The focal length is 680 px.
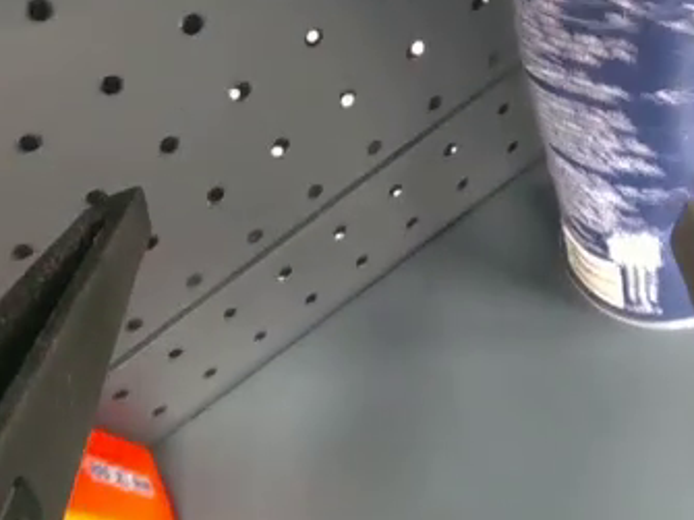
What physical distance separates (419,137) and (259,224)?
2.42 inches

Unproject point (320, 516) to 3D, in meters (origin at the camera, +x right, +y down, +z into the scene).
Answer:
(-0.009, 0.090, 0.240)

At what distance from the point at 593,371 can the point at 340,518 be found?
0.10 metres

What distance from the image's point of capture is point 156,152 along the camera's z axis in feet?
0.61

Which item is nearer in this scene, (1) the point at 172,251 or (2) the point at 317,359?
(1) the point at 172,251

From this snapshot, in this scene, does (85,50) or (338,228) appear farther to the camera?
(338,228)

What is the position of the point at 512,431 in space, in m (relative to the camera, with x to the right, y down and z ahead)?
(0.057, 0.058, 0.232)

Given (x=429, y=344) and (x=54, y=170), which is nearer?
(x=54, y=170)

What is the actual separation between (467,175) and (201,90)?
116 mm

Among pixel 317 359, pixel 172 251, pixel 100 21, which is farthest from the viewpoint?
pixel 317 359

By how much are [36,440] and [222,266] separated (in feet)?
0.47

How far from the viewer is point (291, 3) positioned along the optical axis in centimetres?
17.6

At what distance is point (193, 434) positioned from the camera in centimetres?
27.3

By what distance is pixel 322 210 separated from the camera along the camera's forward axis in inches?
9.19

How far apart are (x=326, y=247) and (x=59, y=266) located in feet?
0.48

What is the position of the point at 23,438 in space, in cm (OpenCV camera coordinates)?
(-3.8, 2.1, 8.1)

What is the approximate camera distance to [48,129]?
0.17m

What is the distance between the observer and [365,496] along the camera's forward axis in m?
0.24

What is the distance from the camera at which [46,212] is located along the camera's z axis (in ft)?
0.60

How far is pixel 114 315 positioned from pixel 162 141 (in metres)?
0.09

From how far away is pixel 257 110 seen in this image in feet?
0.63

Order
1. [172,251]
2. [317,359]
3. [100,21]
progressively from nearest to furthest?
[100,21]
[172,251]
[317,359]

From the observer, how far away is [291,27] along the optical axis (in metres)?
0.18
